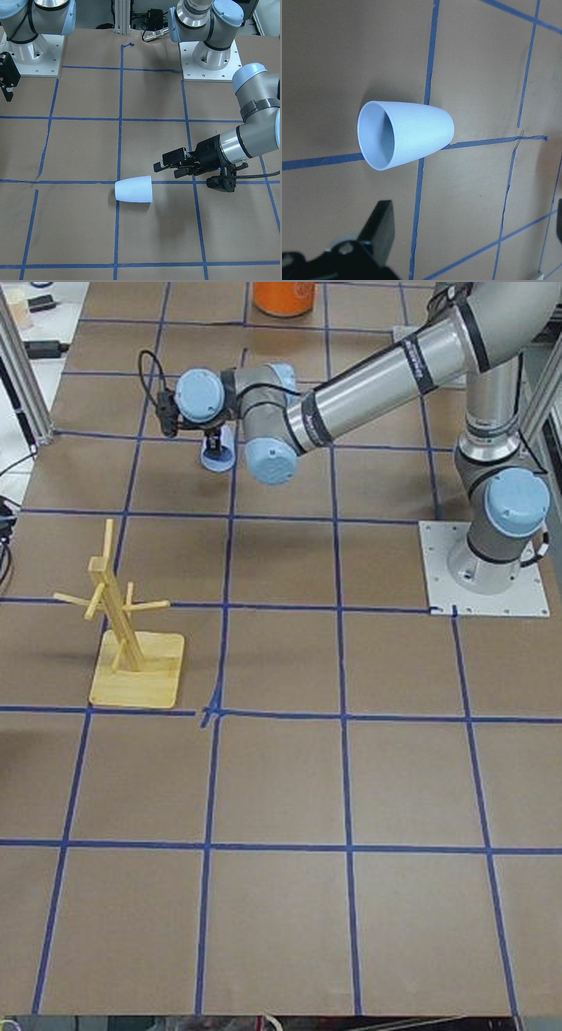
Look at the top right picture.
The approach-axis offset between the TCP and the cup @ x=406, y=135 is 5.4 in.
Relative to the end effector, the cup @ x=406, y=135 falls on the left.
